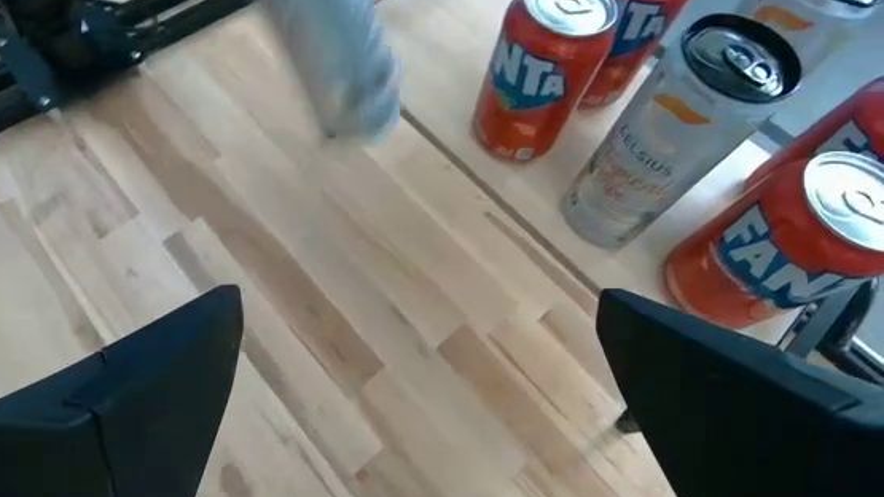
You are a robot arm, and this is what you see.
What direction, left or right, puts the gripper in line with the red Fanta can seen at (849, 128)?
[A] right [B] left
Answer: A
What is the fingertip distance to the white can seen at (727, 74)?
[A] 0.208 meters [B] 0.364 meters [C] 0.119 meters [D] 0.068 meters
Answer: A
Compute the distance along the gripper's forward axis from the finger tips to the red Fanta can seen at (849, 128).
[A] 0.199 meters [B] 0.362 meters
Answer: A
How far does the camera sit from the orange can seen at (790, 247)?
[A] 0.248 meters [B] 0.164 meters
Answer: A
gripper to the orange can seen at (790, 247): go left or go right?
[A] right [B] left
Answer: A
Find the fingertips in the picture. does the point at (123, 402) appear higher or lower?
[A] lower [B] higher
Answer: A
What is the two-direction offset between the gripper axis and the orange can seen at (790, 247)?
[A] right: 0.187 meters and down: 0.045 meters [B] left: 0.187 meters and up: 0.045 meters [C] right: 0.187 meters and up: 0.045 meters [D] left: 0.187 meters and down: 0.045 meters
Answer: A
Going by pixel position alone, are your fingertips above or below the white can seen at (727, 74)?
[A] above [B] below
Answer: B
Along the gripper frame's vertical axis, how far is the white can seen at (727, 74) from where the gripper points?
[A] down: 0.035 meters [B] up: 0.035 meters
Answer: B
